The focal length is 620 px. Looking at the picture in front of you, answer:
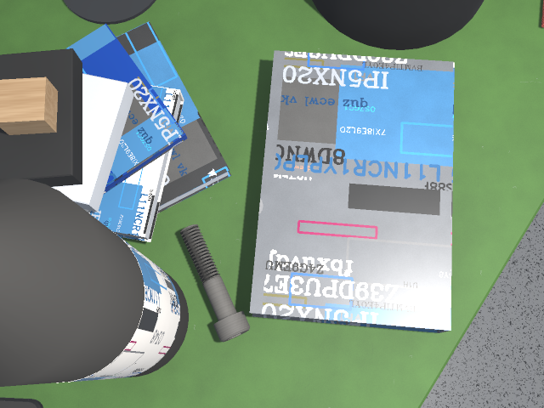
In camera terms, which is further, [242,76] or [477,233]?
[242,76]

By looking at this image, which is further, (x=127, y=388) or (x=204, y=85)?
(x=204, y=85)

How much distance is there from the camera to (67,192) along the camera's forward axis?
0.438 metres

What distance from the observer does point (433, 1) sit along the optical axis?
462 mm

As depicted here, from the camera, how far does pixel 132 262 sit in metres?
0.319

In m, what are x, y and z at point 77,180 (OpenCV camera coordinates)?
(-0.135, -0.016, 0.429)

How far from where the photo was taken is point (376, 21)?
497 millimetres

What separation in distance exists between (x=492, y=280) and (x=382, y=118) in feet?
0.500

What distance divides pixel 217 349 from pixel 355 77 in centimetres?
23.9

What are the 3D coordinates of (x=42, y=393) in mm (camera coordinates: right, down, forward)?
(-176, 145, 470)

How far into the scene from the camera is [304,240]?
45.9cm

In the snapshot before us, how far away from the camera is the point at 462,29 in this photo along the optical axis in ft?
1.769

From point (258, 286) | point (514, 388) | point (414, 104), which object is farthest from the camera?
point (514, 388)

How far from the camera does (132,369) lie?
0.388 meters

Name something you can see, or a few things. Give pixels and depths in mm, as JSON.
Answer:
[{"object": "bottle", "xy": [31, 291], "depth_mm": 226}, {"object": "block", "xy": [26, 105], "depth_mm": 406}, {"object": "bolt", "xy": [214, 286], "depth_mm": 467}, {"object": "book", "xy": [357, 193], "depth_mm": 468}]

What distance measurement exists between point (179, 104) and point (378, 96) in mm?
161

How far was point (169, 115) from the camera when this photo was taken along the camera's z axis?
0.476 meters

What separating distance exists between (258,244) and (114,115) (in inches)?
5.61
